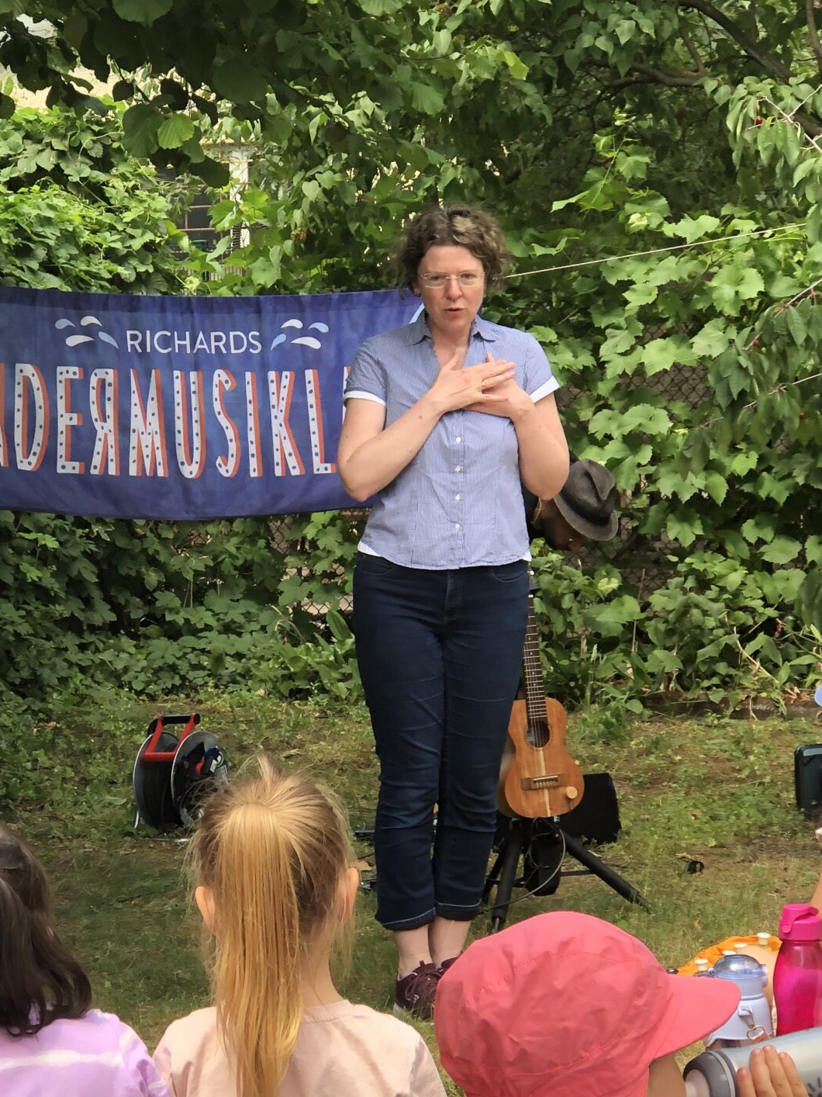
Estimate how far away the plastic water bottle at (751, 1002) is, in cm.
273.4
